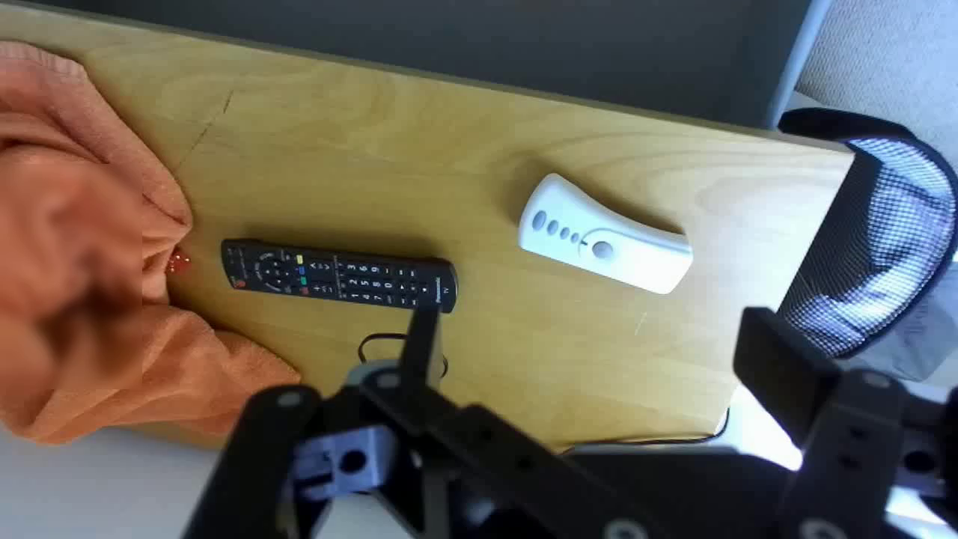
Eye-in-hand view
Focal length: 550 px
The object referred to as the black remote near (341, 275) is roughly 0.213 meters long.
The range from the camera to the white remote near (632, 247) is 0.405 meters.
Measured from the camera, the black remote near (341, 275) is 0.474 meters away.
